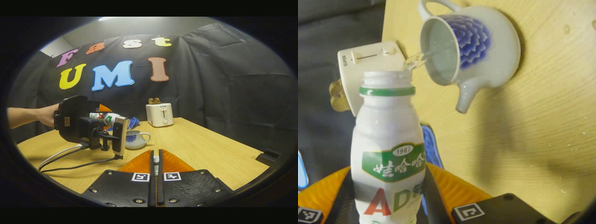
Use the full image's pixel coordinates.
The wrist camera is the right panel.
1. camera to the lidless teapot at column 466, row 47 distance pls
Roughly 12.8 centimetres.
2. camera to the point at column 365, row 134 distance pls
Roughly 9.4 centimetres.
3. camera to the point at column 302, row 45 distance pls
Roughly 45.9 centimetres.
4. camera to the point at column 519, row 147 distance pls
Roughly 20.4 centimetres.
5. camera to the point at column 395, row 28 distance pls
Roughly 42.7 centimetres.
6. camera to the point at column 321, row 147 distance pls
Roughly 41.3 centimetres.
